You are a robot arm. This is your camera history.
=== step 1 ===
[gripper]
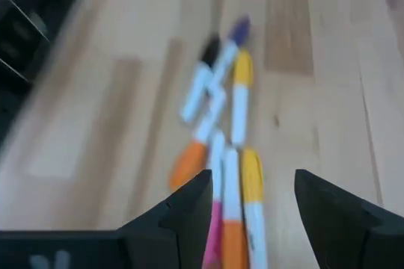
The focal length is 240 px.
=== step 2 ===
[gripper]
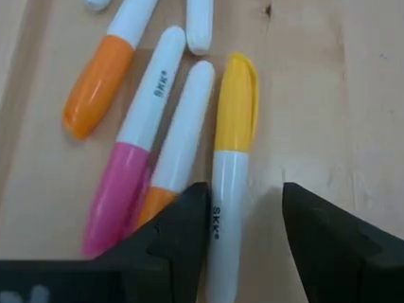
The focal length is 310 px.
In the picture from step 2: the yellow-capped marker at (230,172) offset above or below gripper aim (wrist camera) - 0.015 m up
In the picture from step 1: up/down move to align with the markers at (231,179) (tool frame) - 0.030 m down
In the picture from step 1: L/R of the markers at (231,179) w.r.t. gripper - left
